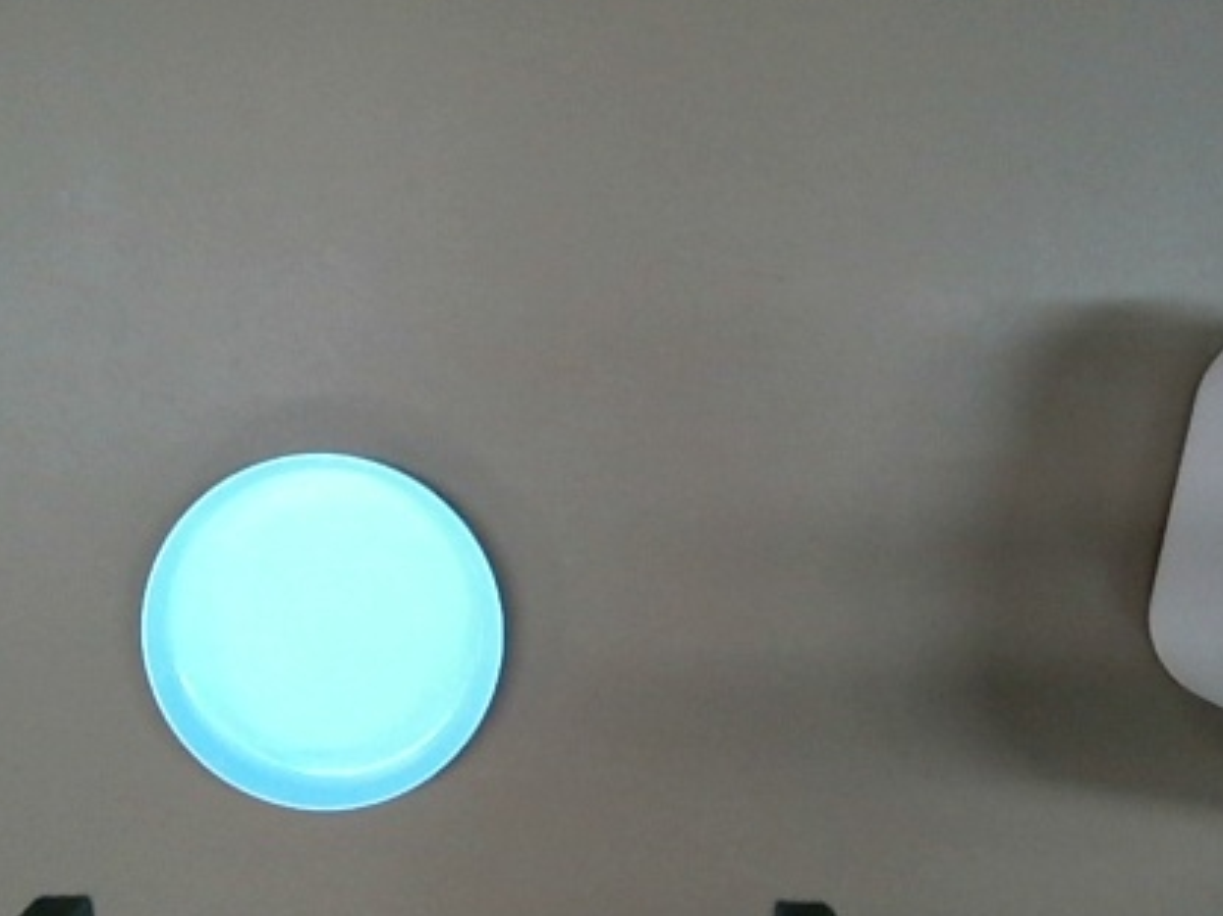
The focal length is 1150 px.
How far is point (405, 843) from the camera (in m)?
0.62
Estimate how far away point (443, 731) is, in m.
0.60
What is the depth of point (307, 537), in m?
0.60
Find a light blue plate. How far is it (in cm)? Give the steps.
Pixel: (322, 611)
Opposite edges: (142, 631), (502, 631)
Size in the image = 502 − 142 = 360 px
Actual size ≈ 18.7 cm
Depth = focal length × actual size ÷ size in the image = 1150 × 18.7 ÷ 360 = 59.7 cm
